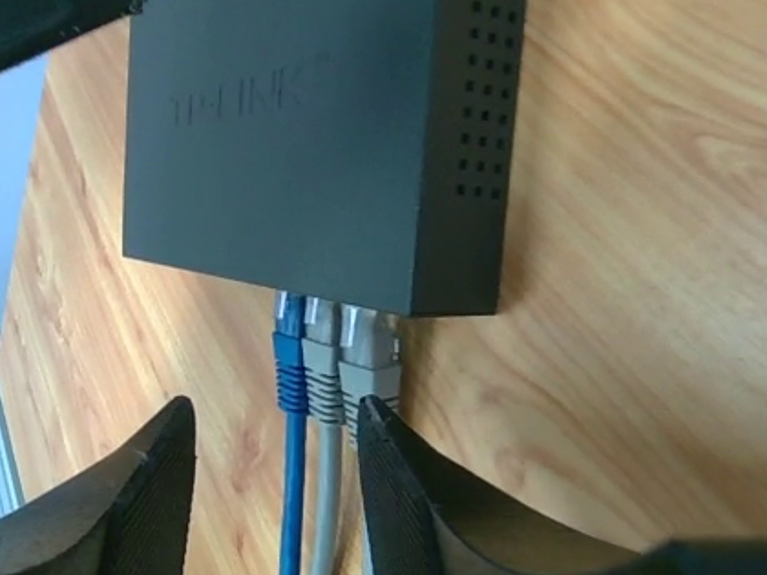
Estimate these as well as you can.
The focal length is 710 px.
gripper advance to level with the blue plug near 287,367 (centimeters): 3.3
